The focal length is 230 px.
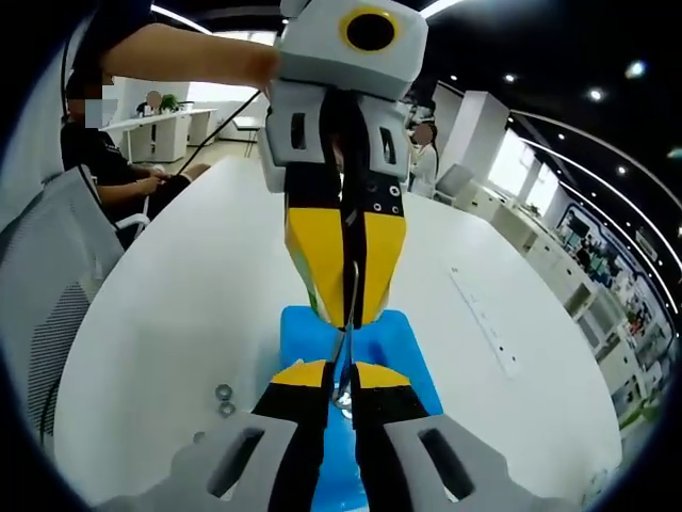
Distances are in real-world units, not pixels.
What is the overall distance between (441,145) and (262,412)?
5032 millimetres

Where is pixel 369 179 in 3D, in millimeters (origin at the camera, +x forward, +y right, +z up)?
(98, 12, 37)

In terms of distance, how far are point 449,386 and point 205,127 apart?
14.586ft

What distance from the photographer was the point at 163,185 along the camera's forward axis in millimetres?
612

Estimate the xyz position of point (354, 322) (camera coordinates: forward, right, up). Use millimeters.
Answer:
(90, 5, -25)

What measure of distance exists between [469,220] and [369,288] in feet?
3.06

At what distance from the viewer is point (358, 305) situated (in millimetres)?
89

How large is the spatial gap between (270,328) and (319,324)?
0.192ft

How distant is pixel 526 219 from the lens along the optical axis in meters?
2.39

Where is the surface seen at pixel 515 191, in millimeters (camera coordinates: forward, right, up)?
(3933, 4020, 1622)

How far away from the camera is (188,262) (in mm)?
249

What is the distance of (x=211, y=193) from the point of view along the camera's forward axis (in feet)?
1.34

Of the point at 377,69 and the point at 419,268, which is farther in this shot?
the point at 419,268

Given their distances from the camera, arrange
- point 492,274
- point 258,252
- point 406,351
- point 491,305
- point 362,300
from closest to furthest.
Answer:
point 362,300 < point 406,351 < point 258,252 < point 491,305 < point 492,274

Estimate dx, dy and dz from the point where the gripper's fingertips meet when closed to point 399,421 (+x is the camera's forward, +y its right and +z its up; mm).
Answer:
(-69, 14, 11)

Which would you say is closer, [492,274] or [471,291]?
[471,291]

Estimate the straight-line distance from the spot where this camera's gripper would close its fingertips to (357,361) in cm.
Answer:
10.0

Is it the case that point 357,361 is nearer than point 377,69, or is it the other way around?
point 377,69

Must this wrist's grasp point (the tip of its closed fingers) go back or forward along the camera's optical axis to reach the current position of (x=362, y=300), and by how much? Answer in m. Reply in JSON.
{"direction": "back", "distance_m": 0.038}

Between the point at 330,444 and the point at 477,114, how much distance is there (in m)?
4.57

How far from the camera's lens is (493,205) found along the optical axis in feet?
8.25

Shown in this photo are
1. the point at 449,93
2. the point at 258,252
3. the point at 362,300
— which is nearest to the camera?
the point at 362,300

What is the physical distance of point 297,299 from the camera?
265 mm

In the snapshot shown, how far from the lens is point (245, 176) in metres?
0.52

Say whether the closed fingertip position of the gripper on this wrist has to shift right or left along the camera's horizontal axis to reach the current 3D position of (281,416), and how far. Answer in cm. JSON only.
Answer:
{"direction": "left", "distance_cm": 2.4}

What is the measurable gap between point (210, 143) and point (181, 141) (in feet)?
3.49

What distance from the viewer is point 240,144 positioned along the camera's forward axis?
12.034ft
